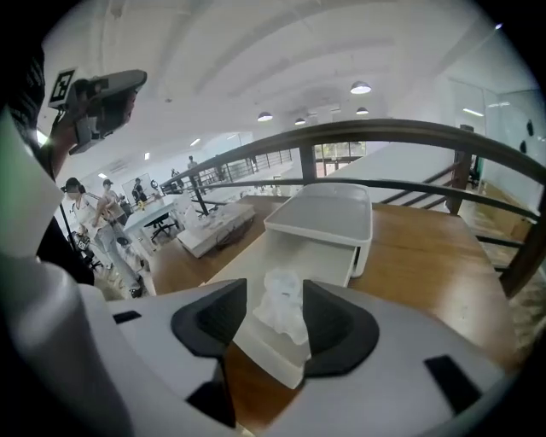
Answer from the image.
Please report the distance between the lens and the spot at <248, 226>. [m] The depth is 0.454 m.
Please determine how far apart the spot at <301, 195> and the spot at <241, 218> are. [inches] Close to 9.3 in.
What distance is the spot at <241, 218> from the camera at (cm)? Approximately 46.7 cm.
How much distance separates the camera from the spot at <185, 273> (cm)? The camera is 30.3 cm from the spot at <185, 273>.
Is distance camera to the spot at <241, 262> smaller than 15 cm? no
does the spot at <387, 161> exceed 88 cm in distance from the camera yes
